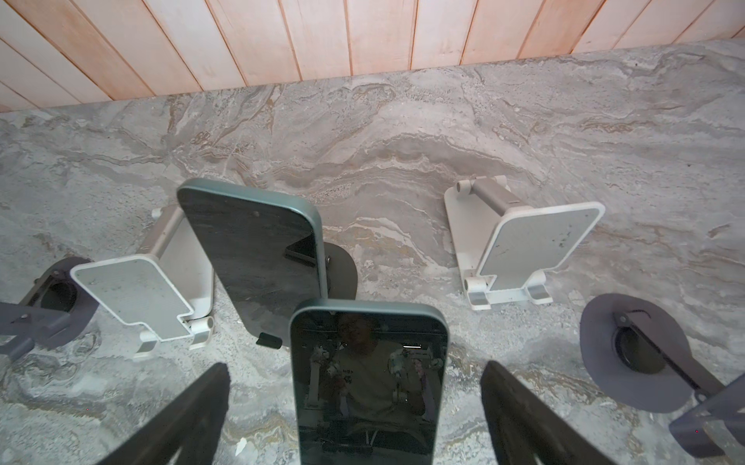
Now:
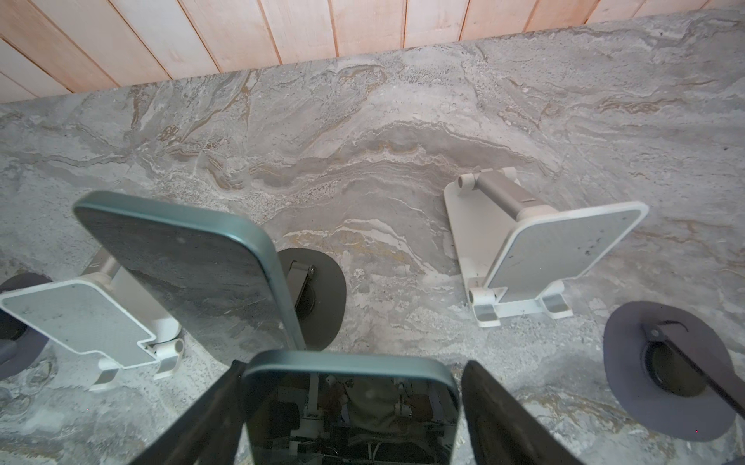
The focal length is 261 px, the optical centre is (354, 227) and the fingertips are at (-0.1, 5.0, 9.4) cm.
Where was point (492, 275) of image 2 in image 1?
[483, 263]
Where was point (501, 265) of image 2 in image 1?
[490, 254]
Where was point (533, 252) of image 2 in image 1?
[516, 242]
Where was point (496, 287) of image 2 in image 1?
[487, 274]
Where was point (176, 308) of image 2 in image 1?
[226, 281]
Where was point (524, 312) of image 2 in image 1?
[512, 299]
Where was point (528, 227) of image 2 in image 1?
[510, 220]
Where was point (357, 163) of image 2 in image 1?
[368, 169]
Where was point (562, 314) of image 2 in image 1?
[543, 300]
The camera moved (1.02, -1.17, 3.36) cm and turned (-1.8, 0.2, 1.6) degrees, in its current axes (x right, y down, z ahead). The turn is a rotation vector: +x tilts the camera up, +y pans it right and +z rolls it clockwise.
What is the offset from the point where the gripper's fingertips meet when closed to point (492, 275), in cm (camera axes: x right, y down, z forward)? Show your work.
Same point in image 1: (483, 263)
Lens distortion: small
Without the rotation = (483, 263) rotated by (1.8, -0.2, -1.6) degrees = (482, 251)
Shift in y = 251 - 275 = -24 px
Pixels from centre = 251 - 227 = 24 px
Depth = (focal length * move down - pixels from centre * move ahead) / shift = (261 * (-1.17) - 24 * 3.36) / (-24) = (-305.37 - 80.64) / (-24) = -386.01 / (-24) = 16.1 cm
Right of the camera: about 8.6 cm
Down from the camera: about 2.8 cm
Offset = (right, down, depth) - fingertips = (8.6, 2.8, 16.1) - (-0.1, 5.0, 9.4) = (8.7, -2.2, 6.7) cm
Would closing now pinch that exact spot? no
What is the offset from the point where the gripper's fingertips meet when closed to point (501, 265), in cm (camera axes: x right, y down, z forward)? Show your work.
Same point in image 1: (490, 254)
Lens distortion: small
Without the rotation = (490, 254) rotated by (1.8, -0.2, -1.6) degrees = (489, 242)
Shift in y = 242 - 265 = -23 px
Pixels from centre = 242 - 227 = 15 px
Depth = (focal length * move down - pixels from centre * move ahead) / shift = (261 * (-1.17) - 15 * 3.36) / (-23) = (-305.37 - 50.4) / (-23) = -355.77 / (-23) = 15.5 cm
Right of the camera = (x - centre x) * depth / focal length = (501 - 354) * 15.5 / 261 = 8.7 cm
Down from the camera = (y - centre y) * depth / focal length = (265 - 227) * 15.5 / 261 = 2.3 cm
Offset = (right, down, depth) - fingertips = (8.7, 2.3, 15.5) - (-0.1, 5.0, 9.4) = (8.8, -2.7, 6.1) cm
Would closing now pinch that exact spot? no
